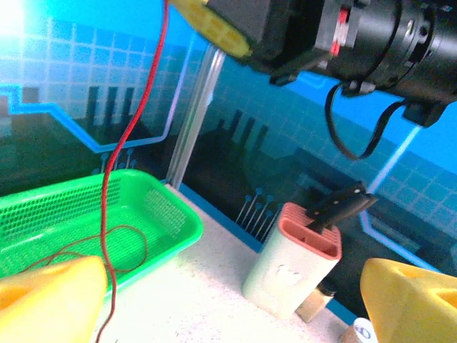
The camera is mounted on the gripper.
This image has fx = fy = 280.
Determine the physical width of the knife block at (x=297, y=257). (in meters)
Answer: 0.123 m.
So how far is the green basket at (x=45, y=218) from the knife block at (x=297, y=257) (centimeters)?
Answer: 49.6 cm.
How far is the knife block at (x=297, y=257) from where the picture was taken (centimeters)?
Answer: 51.9 cm.
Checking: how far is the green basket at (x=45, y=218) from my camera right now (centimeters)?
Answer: 54.3 cm.
